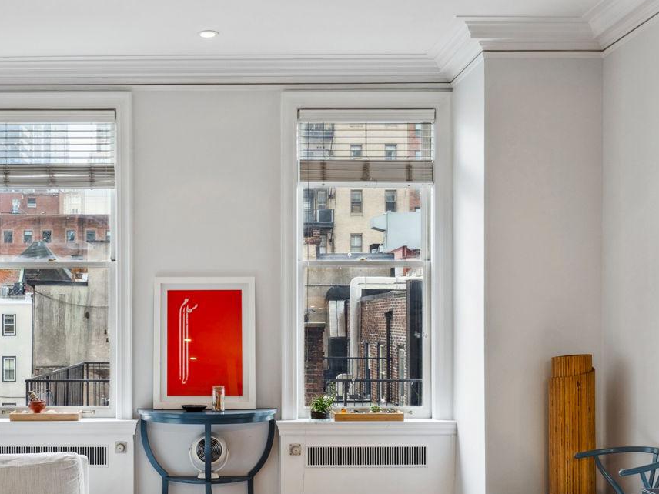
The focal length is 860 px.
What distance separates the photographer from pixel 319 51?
545 cm

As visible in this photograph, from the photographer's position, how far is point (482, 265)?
5.13 meters

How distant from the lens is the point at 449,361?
5.65 m

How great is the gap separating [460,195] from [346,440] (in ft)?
5.54

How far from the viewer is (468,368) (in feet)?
17.5

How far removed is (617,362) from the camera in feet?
16.2

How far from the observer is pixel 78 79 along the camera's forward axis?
5458 millimetres

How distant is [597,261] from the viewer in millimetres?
5210

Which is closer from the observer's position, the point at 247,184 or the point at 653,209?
the point at 653,209

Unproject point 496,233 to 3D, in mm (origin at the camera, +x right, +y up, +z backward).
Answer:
(930, 59, -5153)

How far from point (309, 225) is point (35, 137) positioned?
1.87 metres

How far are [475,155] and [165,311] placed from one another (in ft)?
6.91

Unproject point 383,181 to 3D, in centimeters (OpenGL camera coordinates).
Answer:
(32, 41, -575)

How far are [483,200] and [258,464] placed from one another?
208 cm

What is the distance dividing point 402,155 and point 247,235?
1.13 metres

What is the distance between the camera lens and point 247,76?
5.61 m

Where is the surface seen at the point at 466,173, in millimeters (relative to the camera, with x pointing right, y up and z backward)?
(806, 426, -5493)

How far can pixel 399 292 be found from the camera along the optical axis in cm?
572

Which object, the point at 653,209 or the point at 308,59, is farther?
the point at 308,59

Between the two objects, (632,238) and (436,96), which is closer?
(632,238)

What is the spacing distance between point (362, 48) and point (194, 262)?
1.65 metres
